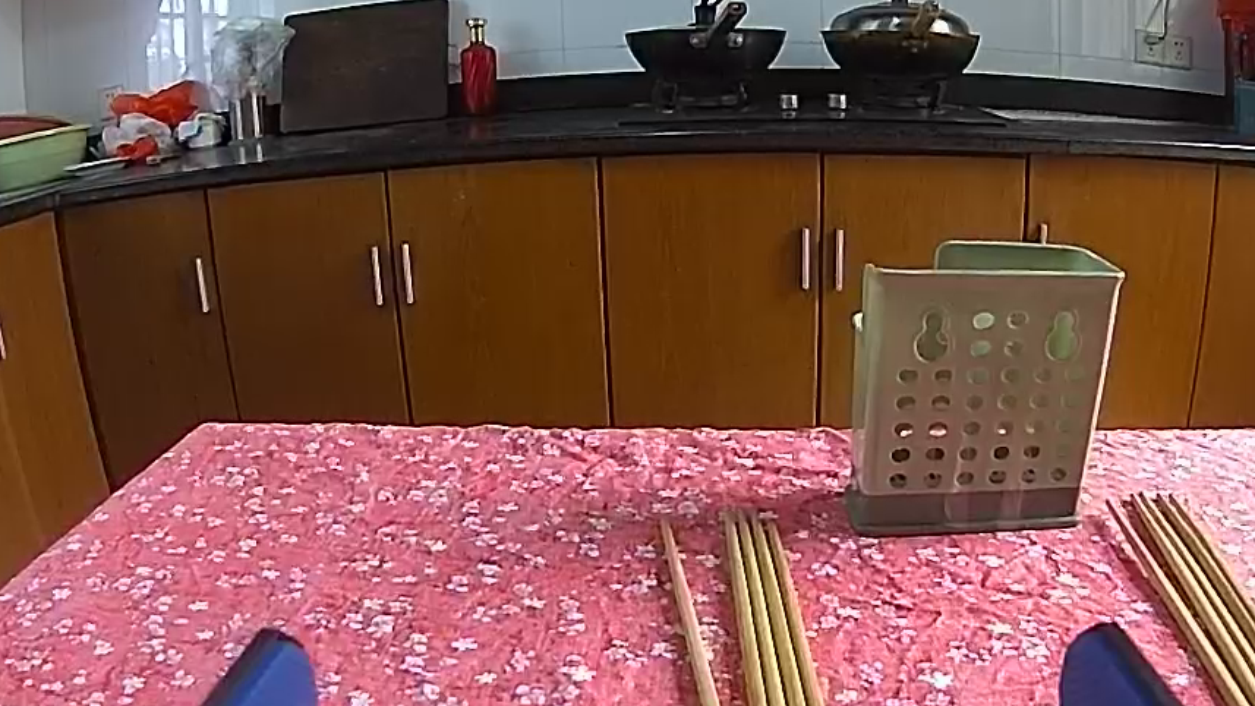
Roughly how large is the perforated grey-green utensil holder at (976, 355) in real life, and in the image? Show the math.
Real size ≈ 15.4 cm
Opposite edges: (977, 529), (991, 243)
Apparent size = sqrt((991 - 977)^2 + (529 - 243)^2) = 286 px
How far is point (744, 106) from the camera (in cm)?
169.4
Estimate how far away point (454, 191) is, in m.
1.493
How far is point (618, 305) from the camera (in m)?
1.567
